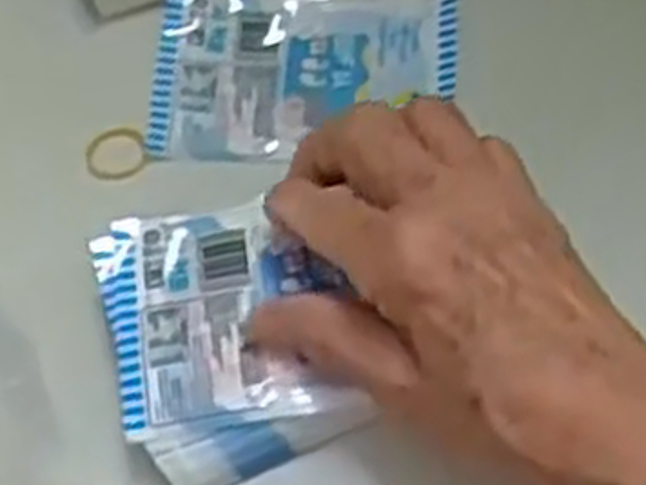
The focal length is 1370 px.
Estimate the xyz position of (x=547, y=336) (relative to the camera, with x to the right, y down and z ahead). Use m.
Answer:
(0.057, 0.024, 0.346)

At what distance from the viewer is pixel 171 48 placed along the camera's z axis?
1.580 ft

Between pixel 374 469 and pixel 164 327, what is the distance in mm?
75

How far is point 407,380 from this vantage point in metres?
0.36

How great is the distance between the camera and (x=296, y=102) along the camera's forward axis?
1.547 feet

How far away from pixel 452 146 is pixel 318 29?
0.11m

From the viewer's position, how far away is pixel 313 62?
479mm

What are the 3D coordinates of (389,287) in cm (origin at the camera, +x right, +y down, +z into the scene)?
(1.7, 1.2, 35.9)

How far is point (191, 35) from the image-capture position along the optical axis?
482mm

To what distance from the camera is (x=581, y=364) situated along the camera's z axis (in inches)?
13.52

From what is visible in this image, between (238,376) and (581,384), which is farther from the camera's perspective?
(238,376)

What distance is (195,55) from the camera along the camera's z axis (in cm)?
48.2

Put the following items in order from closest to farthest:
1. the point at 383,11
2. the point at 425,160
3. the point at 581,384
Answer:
the point at 581,384 < the point at 425,160 < the point at 383,11

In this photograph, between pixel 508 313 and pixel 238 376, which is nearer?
pixel 508 313

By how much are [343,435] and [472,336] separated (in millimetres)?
74

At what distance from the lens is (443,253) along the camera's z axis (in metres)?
0.35

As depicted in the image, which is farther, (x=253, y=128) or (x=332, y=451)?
(x=253, y=128)

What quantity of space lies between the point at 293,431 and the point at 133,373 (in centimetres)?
5.0

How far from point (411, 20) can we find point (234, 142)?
7.5 cm

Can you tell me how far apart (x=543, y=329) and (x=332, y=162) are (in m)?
0.09

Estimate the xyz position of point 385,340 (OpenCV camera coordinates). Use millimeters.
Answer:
(17, 26, 371)

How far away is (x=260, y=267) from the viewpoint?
1.382ft

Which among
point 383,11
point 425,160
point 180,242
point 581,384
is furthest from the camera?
point 383,11
